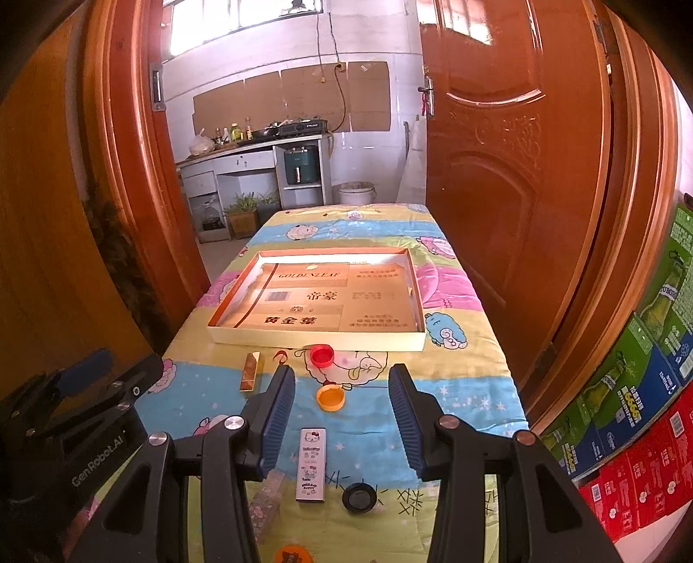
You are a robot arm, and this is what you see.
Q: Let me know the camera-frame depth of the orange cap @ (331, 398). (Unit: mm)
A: Approx. 278 millimeters.
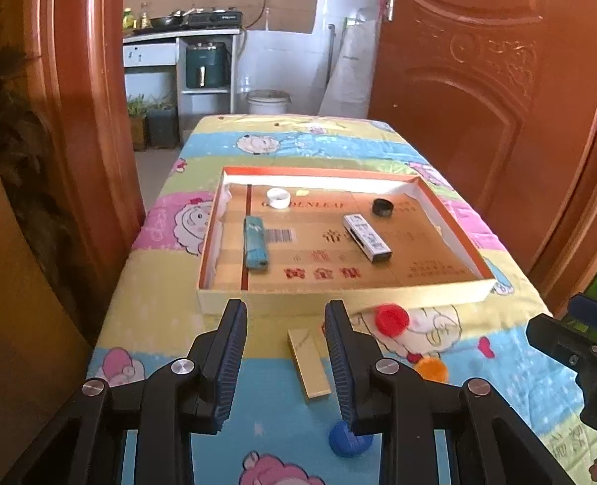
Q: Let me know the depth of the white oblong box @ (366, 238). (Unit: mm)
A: Approx. 339 millimeters.
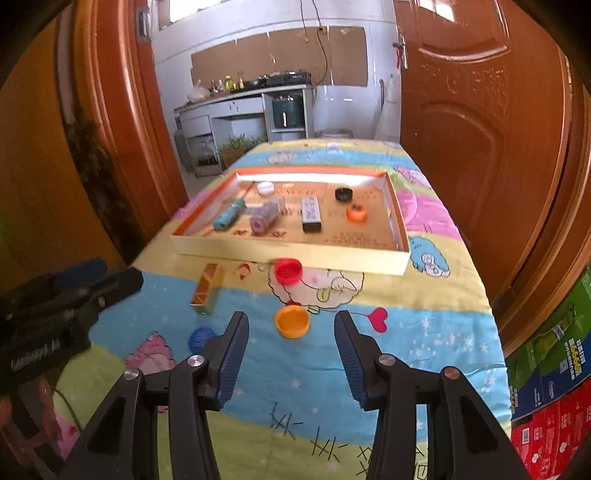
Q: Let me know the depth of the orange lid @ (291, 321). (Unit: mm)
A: Approx. 199 millimeters.
